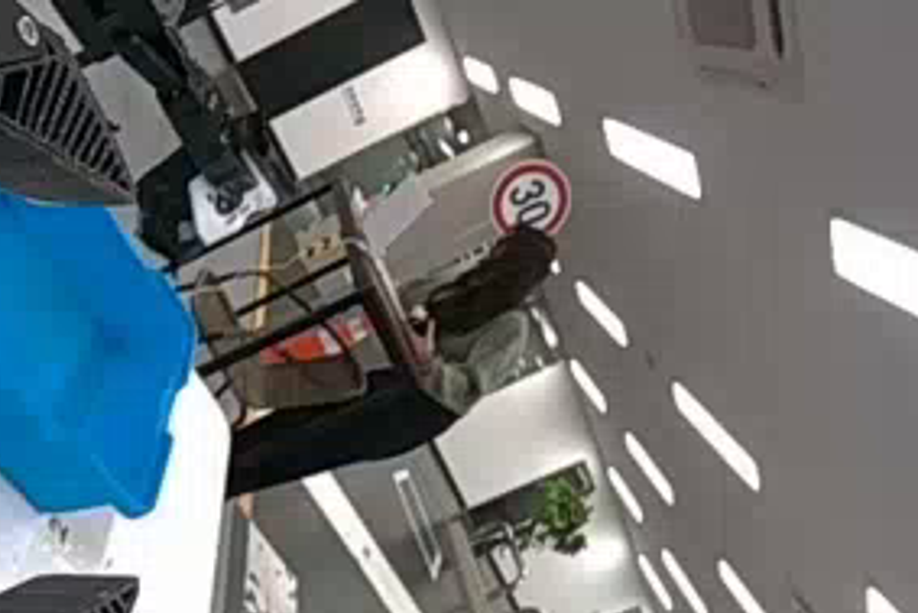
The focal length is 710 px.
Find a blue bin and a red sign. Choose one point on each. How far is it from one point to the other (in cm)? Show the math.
Blue bin: pixel (34, 329), depth ≈ 59.1 cm
Red sign: pixel (530, 202), depth ≈ 374.5 cm
Offset across the image ≈ 141.4 cm
Depth offset = 374.5 − 59.1 = 315.4 cm
Straight-line distance = √(offset across the image² + depth offset²) = √(141.4² + 315.4²) = 345.6 cm
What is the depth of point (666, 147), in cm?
386.7
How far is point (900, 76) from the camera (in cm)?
221.9
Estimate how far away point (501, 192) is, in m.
3.722
